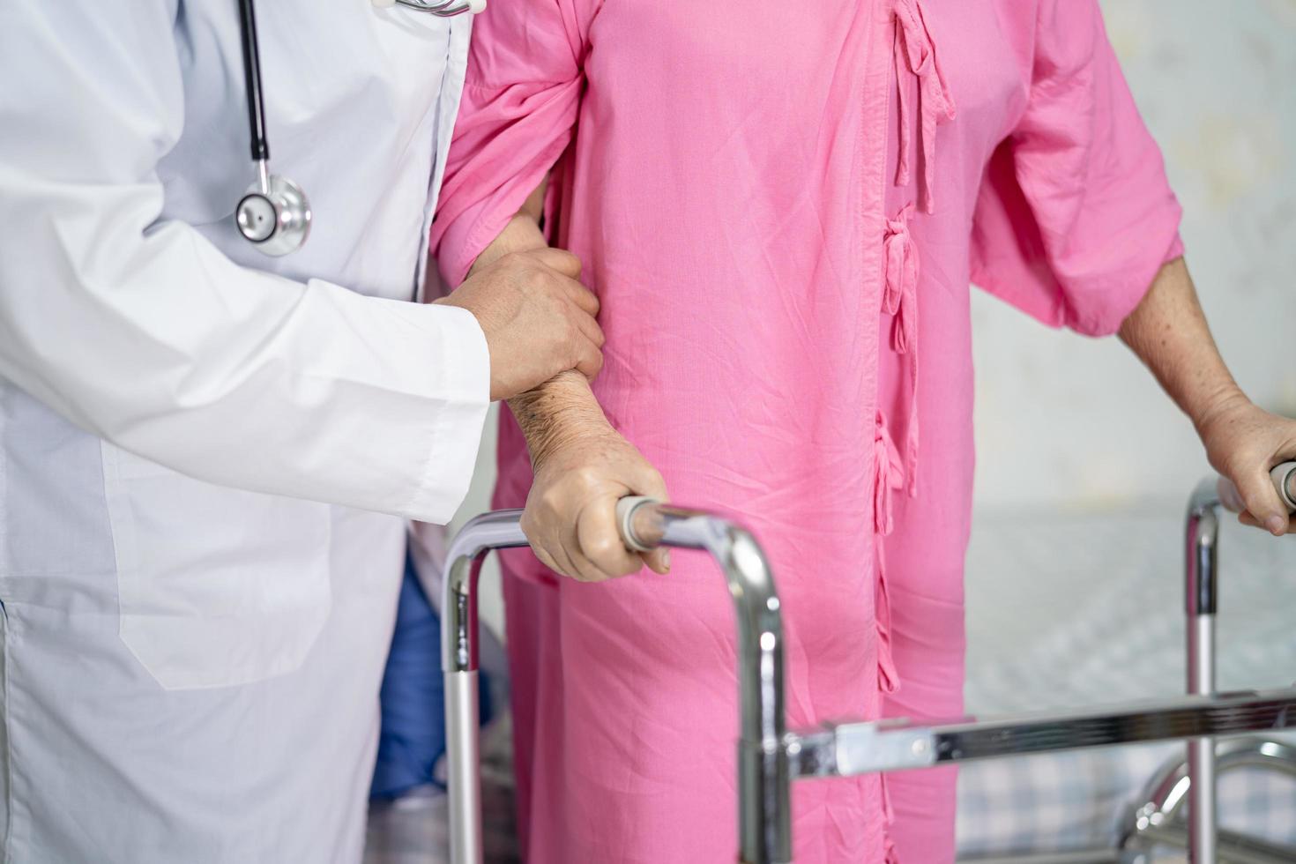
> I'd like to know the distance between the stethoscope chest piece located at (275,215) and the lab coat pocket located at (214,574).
226 mm.
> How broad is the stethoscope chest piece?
45 mm.
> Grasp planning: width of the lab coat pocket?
160 mm.
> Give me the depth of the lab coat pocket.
1138 mm.
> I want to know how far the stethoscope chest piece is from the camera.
1074 mm.
